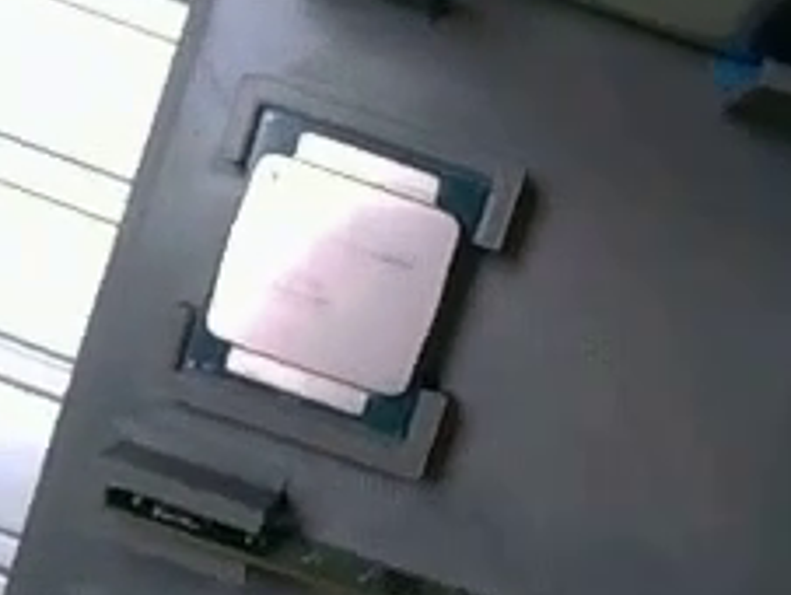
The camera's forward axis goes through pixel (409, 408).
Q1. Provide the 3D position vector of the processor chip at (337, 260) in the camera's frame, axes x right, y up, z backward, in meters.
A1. (-0.014, 0.028, -0.265)

